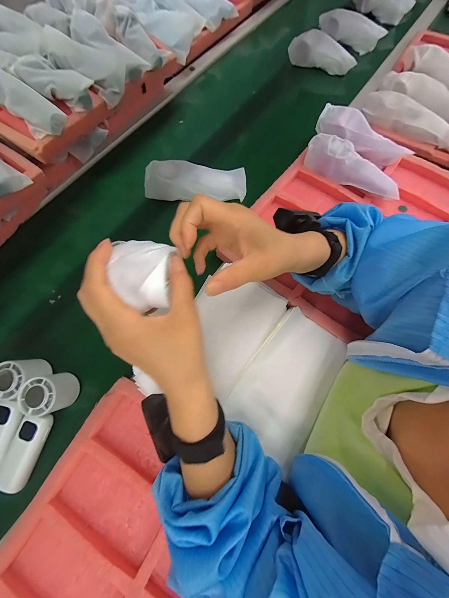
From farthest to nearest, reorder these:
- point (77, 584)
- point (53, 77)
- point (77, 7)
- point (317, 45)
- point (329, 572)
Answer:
1. point (317, 45)
2. point (77, 7)
3. point (53, 77)
4. point (77, 584)
5. point (329, 572)

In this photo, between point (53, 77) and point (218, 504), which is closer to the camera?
point (218, 504)

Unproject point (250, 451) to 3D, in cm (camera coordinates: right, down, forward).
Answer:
(2.8, 16.6, 25.6)

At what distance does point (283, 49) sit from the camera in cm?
92.5

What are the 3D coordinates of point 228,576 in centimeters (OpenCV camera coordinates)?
(0.3, 22.3, 18.9)

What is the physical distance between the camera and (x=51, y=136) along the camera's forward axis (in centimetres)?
43.7

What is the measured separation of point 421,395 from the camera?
7.74 inches

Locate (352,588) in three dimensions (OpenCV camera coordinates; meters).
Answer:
(0.072, 0.163, 0.133)

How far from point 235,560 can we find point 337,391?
0.192 m

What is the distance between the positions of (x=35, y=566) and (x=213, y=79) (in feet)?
3.809

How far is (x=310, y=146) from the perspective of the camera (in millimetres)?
473

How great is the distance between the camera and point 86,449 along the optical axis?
32.4 cm

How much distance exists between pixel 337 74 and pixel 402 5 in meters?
0.325

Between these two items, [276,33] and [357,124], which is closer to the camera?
[357,124]

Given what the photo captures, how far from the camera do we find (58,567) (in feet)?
0.939

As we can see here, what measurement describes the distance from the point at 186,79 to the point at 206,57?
0.122m

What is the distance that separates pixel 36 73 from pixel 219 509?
2.438 feet

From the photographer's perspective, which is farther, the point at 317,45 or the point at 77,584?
the point at 317,45

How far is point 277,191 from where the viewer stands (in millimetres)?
470

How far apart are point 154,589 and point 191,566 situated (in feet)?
0.487

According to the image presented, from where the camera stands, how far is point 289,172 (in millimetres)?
489

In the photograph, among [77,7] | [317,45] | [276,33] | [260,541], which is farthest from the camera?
[276,33]

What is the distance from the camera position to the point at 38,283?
21.92 inches
